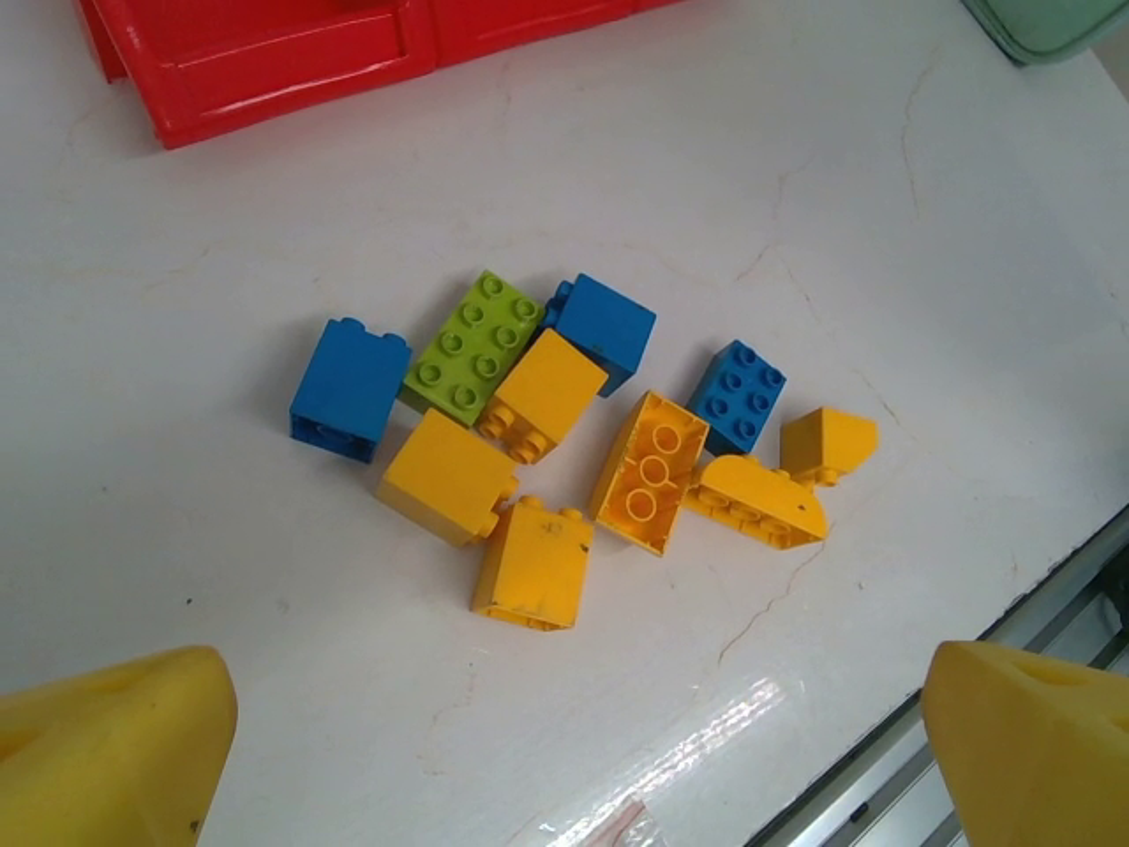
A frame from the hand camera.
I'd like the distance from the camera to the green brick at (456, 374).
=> The z-distance from the camera to the green brick at (456, 374) is 0.272 m.
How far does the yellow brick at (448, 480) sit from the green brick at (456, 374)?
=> The yellow brick at (448, 480) lies at a distance from the green brick at (456, 374) of about 0.048 m.
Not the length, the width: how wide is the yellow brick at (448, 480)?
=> From the image, the width of the yellow brick at (448, 480) is estimated at 0.040 m.
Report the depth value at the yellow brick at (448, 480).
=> The yellow brick at (448, 480) sits 0.245 m from the camera.
